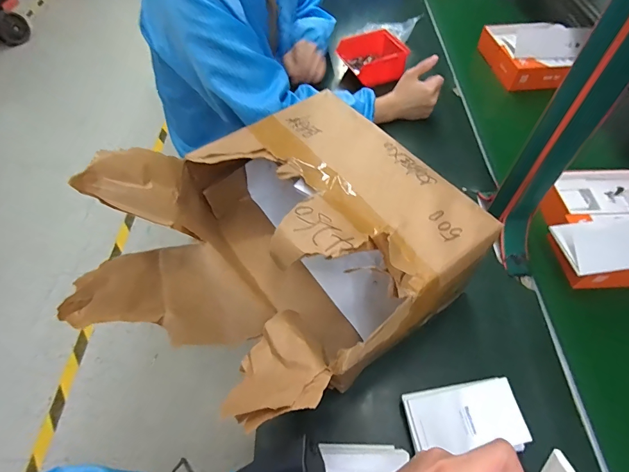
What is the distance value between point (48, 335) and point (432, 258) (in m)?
1.523

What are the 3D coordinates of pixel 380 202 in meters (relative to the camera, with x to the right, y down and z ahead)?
(0.080, -0.041, 0.432)

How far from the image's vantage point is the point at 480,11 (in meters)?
1.990

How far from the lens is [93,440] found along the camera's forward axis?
1.142m

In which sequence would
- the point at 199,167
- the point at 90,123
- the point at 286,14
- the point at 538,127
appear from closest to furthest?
the point at 538,127, the point at 199,167, the point at 286,14, the point at 90,123

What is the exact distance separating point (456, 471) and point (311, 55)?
727 mm

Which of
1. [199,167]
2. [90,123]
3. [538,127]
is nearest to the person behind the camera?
[538,127]

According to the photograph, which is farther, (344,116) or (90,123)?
(90,123)

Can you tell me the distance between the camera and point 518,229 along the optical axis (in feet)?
1.779

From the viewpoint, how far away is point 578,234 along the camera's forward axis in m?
0.508

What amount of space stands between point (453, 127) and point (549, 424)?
55.1 centimetres

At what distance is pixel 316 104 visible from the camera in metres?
0.545

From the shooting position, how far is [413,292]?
1.178 ft

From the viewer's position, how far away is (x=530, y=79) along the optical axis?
0.802m

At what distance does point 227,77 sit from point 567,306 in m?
0.627

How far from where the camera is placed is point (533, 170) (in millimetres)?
463

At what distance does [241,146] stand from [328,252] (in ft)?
0.794

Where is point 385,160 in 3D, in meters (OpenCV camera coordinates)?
(0.093, -0.099, 0.468)

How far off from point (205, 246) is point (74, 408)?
1.029 m

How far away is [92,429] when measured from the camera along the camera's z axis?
1.151 m

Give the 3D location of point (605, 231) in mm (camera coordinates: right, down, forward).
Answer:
(425, -7, 515)

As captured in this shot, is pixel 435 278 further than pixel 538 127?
No

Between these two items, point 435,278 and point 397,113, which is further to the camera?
point 397,113
